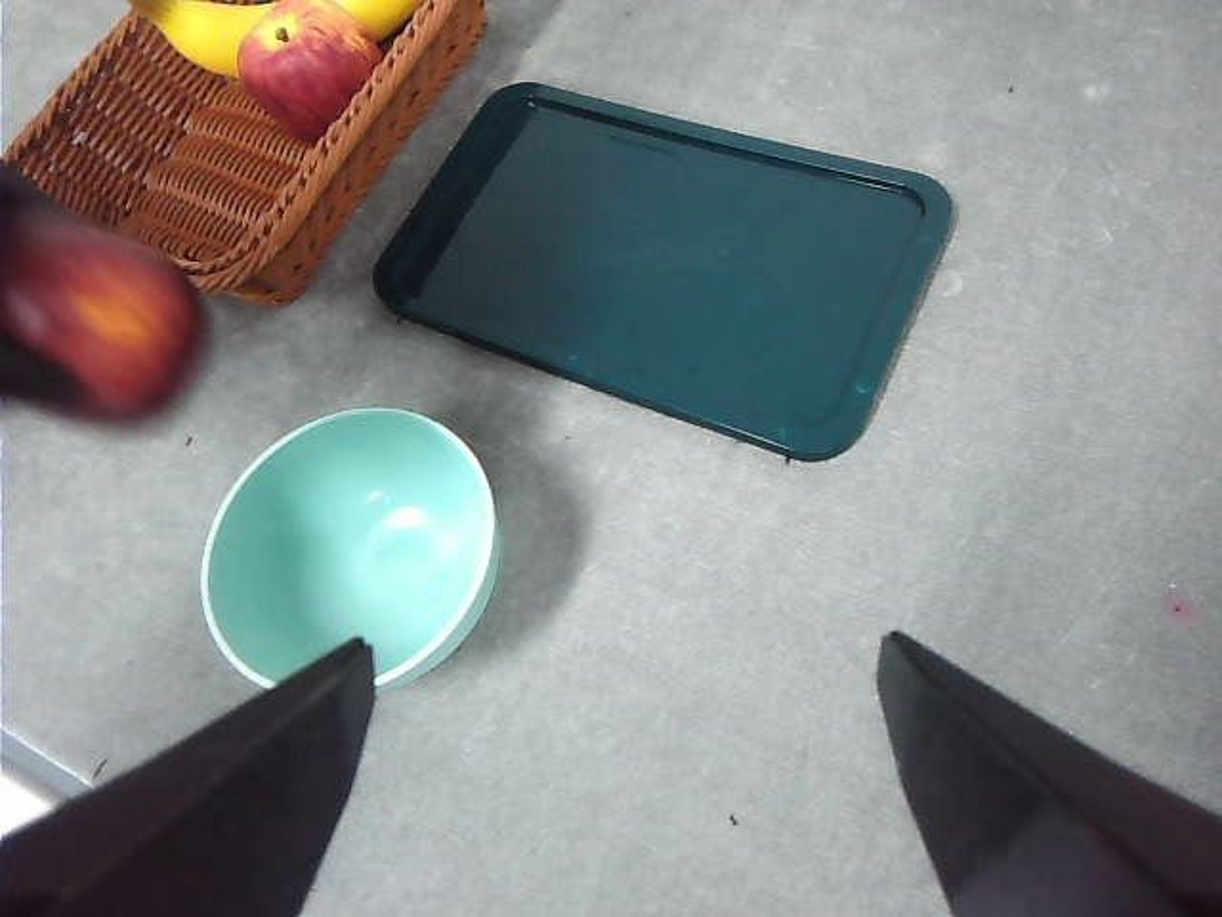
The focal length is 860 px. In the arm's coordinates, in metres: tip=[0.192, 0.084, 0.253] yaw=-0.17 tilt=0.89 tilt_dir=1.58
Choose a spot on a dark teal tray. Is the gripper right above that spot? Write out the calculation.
Dark teal tray: at (669, 258)
Where the gripper would land: (755, 831)
Offset right in the picture ≈ -0.025 m
Offset up in the picture ≈ 0.266 m
Picture right, in the arm's axes = (cos(yaw), sin(yaw)) = (cos(-0.17), sin(-0.17)) = (0.986, -0.169)
Picture up, in the arm's axes = (-sin(yaw), cos(yaw)) = (0.169, 0.986)
Move = offset right * picture right + offset up * picture up = -0.025 * (0.986, -0.169) + 0.266 * (0.169, 0.986) = (0.020, 0.267) m
New position = tip + move = (0.192, 0.084) + (0.020, 0.267) = (0.212, 0.351) m
Distance to move = sqrt(0.020^2 + 0.267^2) = 0.268 m
Lined up (within 0.02 m)? 0.268 >= 0.02, so no
